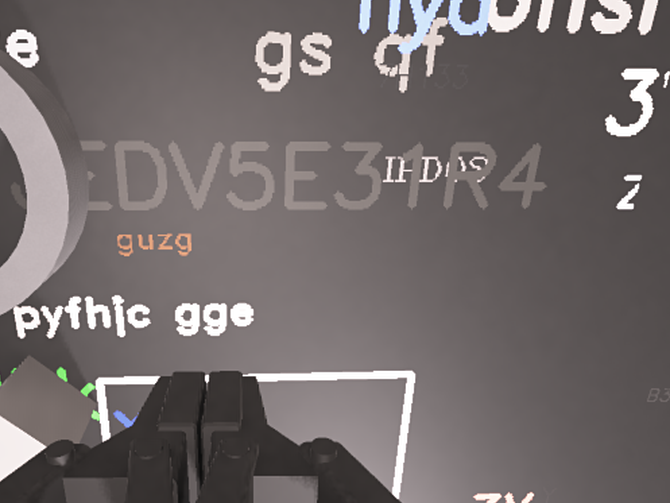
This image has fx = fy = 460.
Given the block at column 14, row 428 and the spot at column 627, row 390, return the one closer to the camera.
The block at column 14, row 428 is in front.
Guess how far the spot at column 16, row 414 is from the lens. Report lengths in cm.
15.5cm.
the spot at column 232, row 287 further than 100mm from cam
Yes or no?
yes
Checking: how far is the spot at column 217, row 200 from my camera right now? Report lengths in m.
The spot at column 217, row 200 sits about 0.180m away.
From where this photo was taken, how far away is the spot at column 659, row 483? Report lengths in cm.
That's 27.6cm.
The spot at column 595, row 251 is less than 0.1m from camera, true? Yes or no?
no
